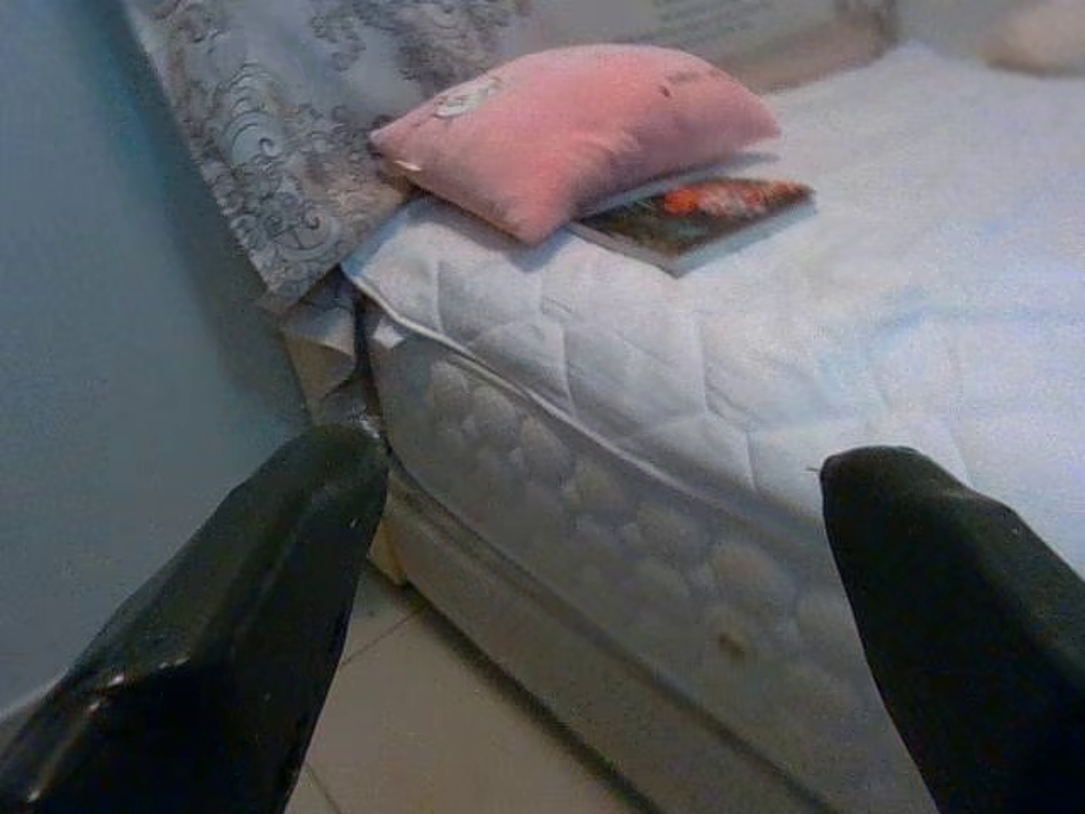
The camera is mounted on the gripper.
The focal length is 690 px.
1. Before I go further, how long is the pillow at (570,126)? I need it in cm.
34.2 centimetres.
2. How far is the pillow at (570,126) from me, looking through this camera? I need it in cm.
67.0 centimetres or so.
